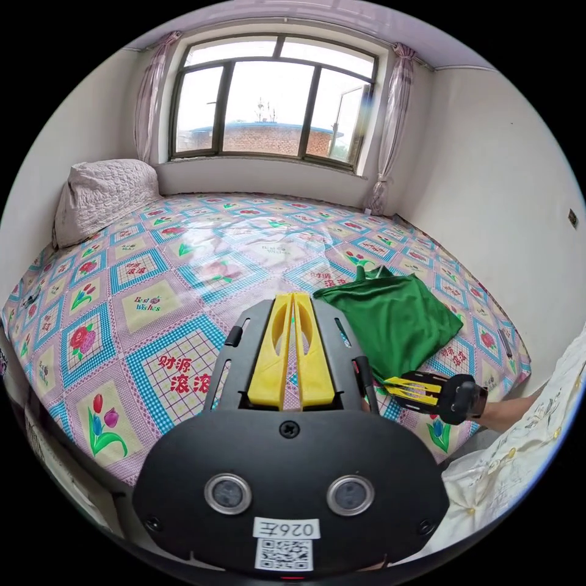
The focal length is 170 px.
What depth does the camera see point column 321, row 390 at?
=> 2.6 inches
i need the depth for point column 345, row 398
=> 2.4 inches
Tell me the distance from the viewpoint to point column 367, row 422.
=> 1.9 inches
Compute the depth of point column 206, row 442 in camera coordinates.
=> 1.6 inches
